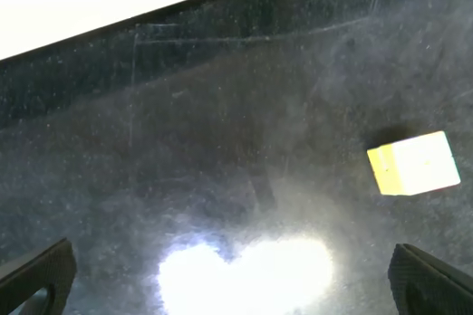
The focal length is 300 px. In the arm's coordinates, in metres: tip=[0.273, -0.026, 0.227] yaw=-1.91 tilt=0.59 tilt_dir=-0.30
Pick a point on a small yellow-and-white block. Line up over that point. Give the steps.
Small yellow-and-white block: at (415, 163)
Where the gripper would land: (223, 201)
Error right in the picture ~ 0.178 m
Error up in the picture ~ 0.043 m
Picture right, in the arm's axes = (cos(yaw), sin(yaw)) = (cos(-1.91), sin(-1.91)) = (-0.333, -0.943)
Picture up, in the arm's axes = (-sin(yaw), cos(yaw)) = (0.943, -0.333)
Move = error right * picture right + error up * picture up = 0.178 * (-0.333, -0.943) + 0.043 * (0.943, -0.333) = (-0.019, -0.182) m
New position = tip + move = (0.273, -0.026) + (-0.019, -0.182) = (0.254, -0.208) m
Length of the move = sqrt((-0.019)**2 + (-0.182)**2) = 0.183 m
Lined up already (within 0.02 m)? 0.183 >= 0.02, so no
